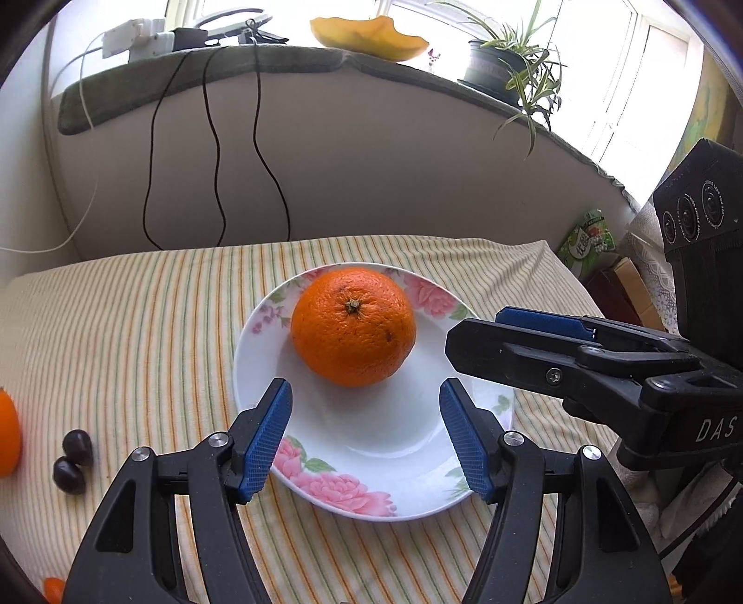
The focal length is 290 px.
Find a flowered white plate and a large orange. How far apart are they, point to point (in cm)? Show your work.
Flowered white plate: pixel (372, 451), depth ≈ 15.7 cm
Large orange: pixel (352, 321), depth ≈ 14.8 cm
Gap across the image ≈ 8.0 cm
Depth gap = 15.7 - 14.8 = 0.9 cm
Straight-line distance = sqrt(gap across the image^2 + depth gap^2) = sqrt(8.0^2 + 0.9^2) = 8.1 cm
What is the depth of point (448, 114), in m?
0.354
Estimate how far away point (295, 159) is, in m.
0.355
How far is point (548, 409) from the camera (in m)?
0.203
